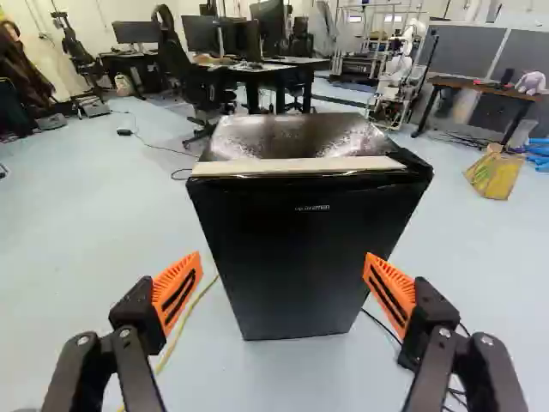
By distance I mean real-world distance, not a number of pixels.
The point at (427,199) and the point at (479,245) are 49.8 centimetres apart.
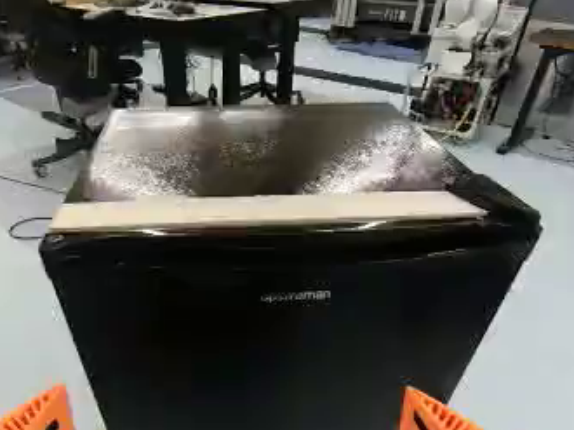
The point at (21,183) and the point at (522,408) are 255.6 centimetres apart.
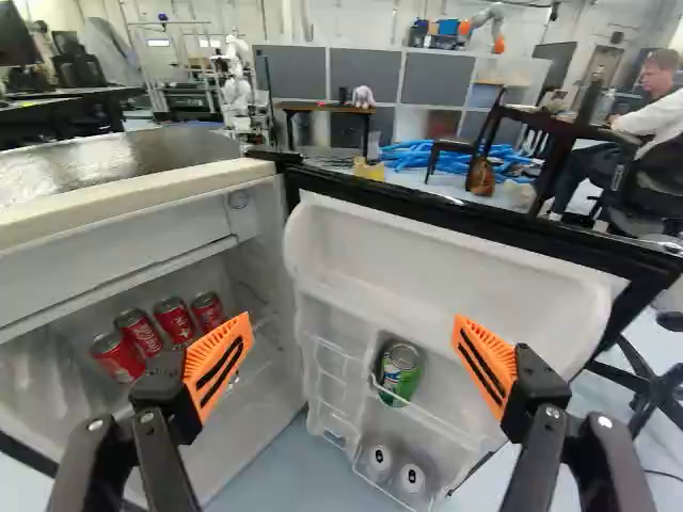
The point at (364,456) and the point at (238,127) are 299.4 centimetres apart.
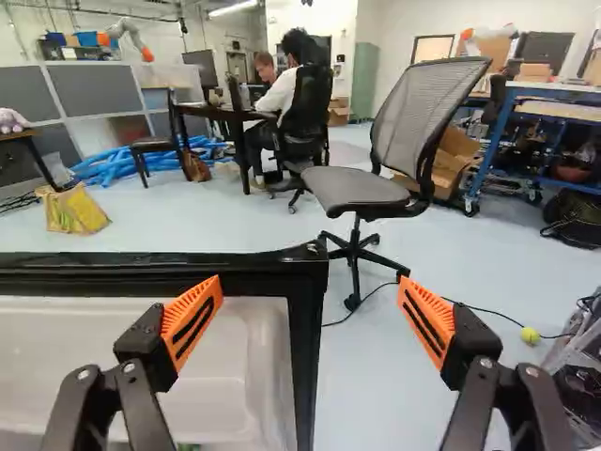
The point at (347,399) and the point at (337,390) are 4.5 centimetres apart.
